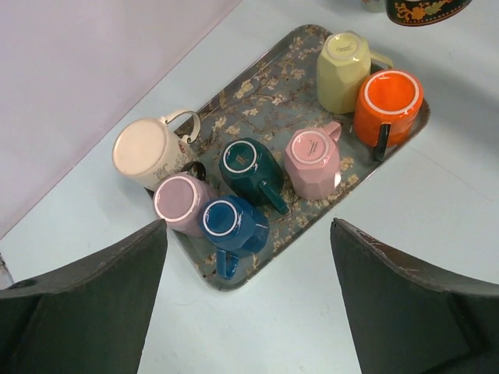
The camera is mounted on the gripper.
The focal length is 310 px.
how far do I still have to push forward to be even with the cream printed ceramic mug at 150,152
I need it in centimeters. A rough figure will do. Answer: Close to 25 cm.
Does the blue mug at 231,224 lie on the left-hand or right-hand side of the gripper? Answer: The blue mug at 231,224? left.
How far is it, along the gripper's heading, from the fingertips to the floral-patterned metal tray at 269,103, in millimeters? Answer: Looks like 396 mm.
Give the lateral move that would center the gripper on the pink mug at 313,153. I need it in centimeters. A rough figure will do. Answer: Roughly 8 cm right for the pink mug at 313,153.
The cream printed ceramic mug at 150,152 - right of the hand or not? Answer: no
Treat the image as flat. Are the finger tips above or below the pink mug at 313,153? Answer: In the image, the finger tips are below the pink mug at 313,153.
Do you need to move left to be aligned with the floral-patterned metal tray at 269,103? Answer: no
